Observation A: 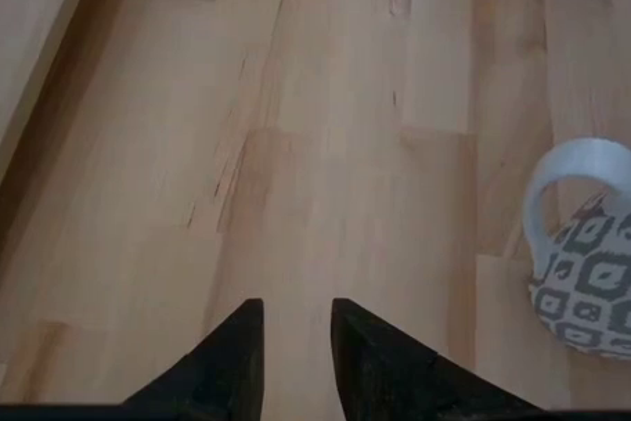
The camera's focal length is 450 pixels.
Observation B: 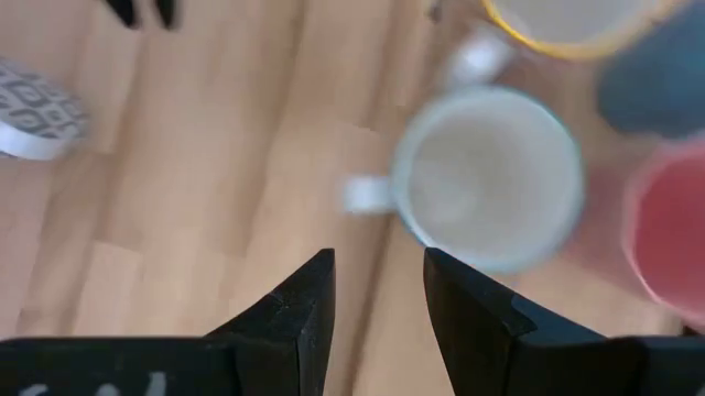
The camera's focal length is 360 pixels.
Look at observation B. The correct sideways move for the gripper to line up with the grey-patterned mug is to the left.
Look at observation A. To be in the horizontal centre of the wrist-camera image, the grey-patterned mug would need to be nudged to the left.
